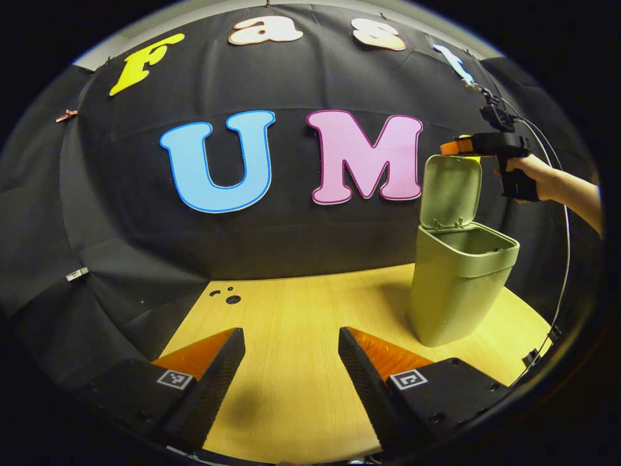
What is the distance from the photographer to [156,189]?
48.1cm

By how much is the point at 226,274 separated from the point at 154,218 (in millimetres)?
341

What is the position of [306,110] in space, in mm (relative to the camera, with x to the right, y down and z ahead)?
(-2, -374, 470)

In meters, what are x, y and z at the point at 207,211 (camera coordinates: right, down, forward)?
(-0.295, -0.071, 0.539)

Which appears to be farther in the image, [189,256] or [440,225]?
[189,256]

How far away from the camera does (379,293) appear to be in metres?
0.619

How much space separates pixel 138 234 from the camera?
0.528 metres

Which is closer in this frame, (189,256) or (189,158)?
(189,158)

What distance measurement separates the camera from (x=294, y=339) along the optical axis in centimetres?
45.4

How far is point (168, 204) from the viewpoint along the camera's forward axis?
0.509 m

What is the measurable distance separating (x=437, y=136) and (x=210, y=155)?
70.5cm

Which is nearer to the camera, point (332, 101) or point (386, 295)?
point (332, 101)

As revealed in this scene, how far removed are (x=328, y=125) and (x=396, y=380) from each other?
591 millimetres

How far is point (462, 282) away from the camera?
0.289m

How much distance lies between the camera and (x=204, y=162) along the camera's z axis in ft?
1.556

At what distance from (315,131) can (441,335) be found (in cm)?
65.2

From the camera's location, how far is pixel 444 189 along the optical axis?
414 mm

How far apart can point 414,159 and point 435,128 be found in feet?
0.553

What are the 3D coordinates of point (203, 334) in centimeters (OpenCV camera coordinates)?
(-28.9, 32.2, 45.0)

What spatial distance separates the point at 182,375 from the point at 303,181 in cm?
55.3

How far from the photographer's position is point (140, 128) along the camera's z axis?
386 mm
